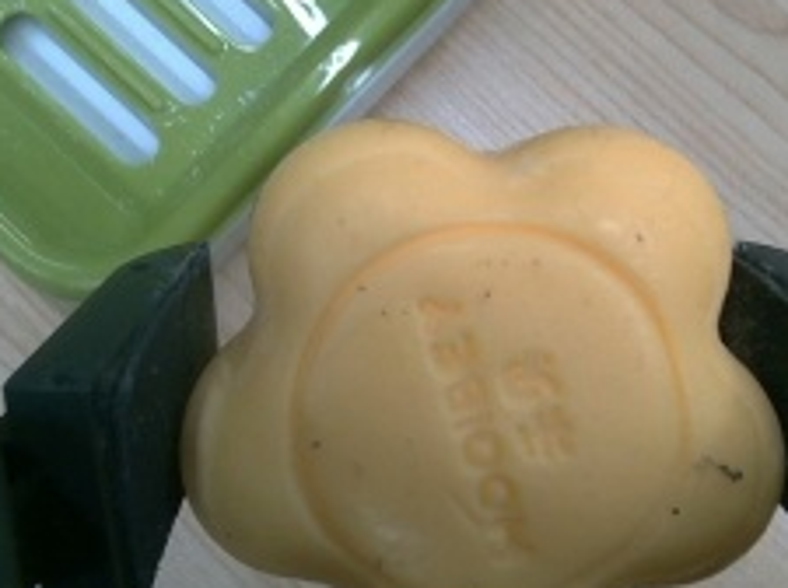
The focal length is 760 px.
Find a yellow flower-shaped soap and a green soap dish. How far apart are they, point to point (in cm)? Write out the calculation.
Yellow flower-shaped soap: pixel (481, 449), depth ~ 6.6 cm
Green soap dish: pixel (85, 19), depth ~ 16.0 cm
Difference across the image ~ 10.3 cm
Depth difference = 16.0 - 6.6 = 9.4 cm
Distance = sqrt(difference across the image**2 + depth difference**2) = sqrt(10.3**2 + 9.4**2) = 13.9 cm
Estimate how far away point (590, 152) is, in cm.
7.1
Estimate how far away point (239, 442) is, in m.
0.07
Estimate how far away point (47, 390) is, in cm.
6.3
